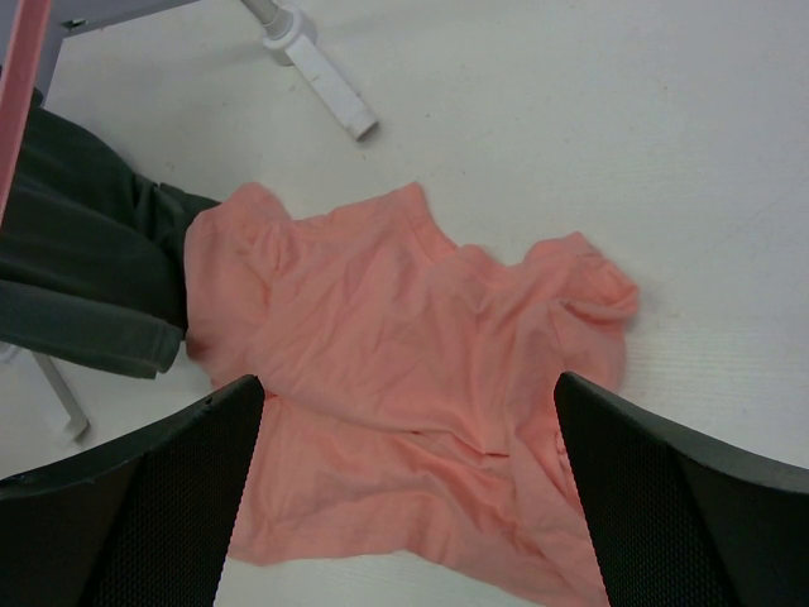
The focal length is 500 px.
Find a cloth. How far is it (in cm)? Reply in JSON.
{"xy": [408, 357], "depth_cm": 38.6}
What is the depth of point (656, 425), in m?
0.099
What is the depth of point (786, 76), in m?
0.357
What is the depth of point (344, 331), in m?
0.404
